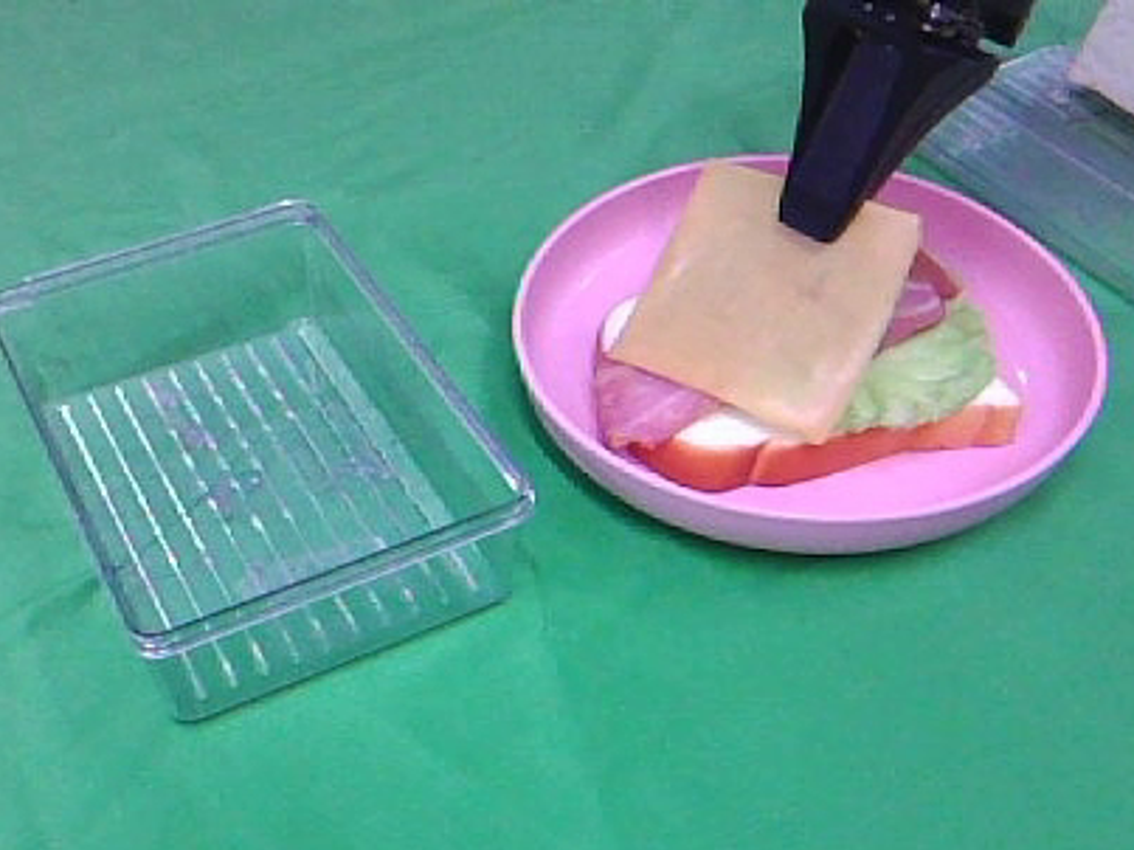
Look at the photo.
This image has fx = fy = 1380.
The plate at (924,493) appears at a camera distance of 0.486 meters.
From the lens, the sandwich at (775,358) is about 0.494 meters away.
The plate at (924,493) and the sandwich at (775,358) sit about 0.070 meters from each other.
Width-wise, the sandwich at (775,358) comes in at 0.142 meters.
